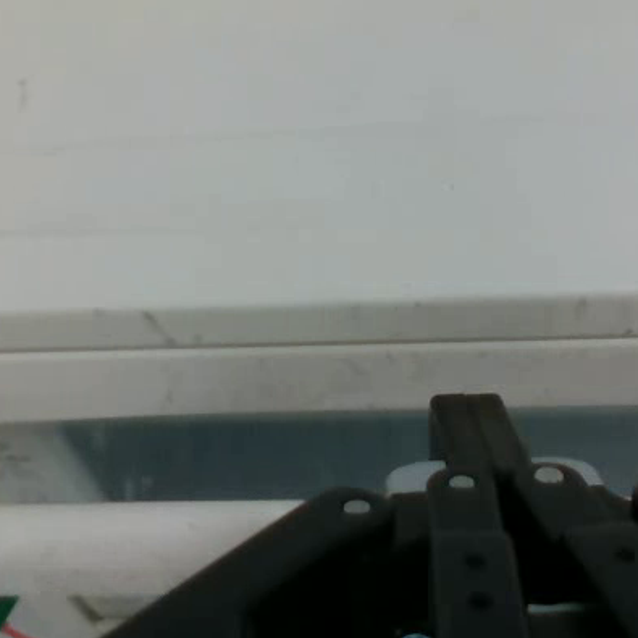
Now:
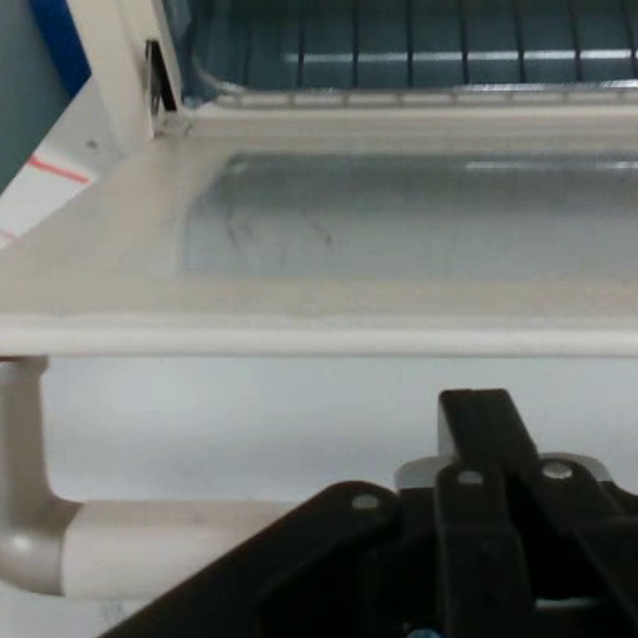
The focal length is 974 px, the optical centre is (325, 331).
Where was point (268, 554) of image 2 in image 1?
on the gripper
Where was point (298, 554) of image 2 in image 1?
on the gripper
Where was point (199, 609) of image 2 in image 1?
on the gripper
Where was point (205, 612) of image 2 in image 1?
on the gripper
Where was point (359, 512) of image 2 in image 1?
on the gripper
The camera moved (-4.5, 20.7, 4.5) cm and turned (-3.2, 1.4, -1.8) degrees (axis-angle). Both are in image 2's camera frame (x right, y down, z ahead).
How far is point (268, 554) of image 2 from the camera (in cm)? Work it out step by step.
In image 1: it moves with the camera, so can't triangulate
Depth by eye ≈ 12.7 cm
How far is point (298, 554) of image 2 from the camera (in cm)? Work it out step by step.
In image 1: it moves with the camera, so can't triangulate
Depth by eye ≈ 12.7 cm
